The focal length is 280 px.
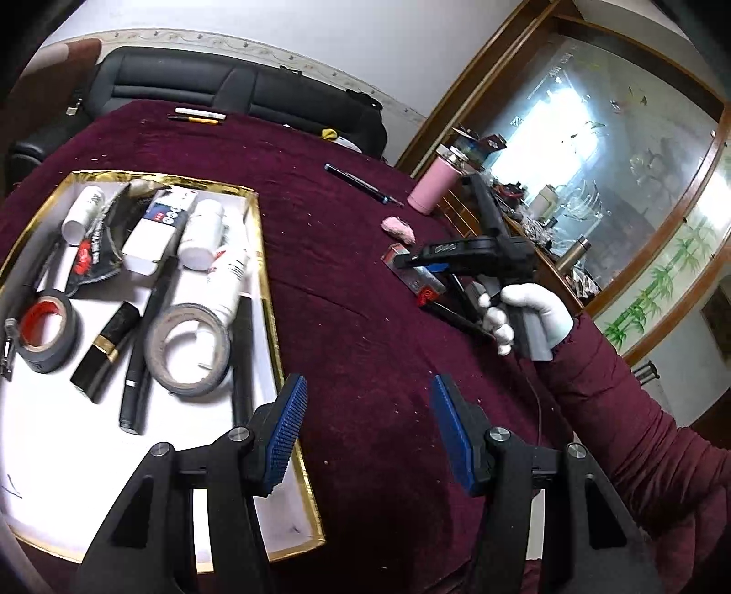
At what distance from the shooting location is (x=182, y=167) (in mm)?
295

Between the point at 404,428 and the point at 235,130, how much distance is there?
608 mm

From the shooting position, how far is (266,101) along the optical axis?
3.553 ft

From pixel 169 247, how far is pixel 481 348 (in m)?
0.398

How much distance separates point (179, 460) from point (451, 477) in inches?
9.04

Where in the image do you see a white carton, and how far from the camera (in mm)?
[157,228], 176 mm

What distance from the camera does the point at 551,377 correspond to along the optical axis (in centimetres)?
27.1

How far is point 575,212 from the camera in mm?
922

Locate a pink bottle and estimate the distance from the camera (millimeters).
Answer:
[432,187], 598 millimeters

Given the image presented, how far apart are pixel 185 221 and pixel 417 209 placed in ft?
1.778

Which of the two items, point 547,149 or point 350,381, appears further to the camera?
point 547,149

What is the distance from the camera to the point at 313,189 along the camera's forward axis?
434 mm

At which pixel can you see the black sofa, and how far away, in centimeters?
(228, 87), 92.3 centimeters

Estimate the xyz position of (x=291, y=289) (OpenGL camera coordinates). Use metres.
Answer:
(-0.072, 0.018, -0.265)

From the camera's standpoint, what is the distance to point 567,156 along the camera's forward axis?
3.098 ft

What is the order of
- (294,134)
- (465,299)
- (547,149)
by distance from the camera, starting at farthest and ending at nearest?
1. (547,149)
2. (294,134)
3. (465,299)

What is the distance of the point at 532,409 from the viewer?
0.356 m

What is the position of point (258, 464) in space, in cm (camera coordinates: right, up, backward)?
(-3.1, -4.5, -6.8)

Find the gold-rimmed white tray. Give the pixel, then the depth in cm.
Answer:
[270,320], 18.1 cm

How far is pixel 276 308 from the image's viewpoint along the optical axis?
240mm

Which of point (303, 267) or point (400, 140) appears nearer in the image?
point (303, 267)
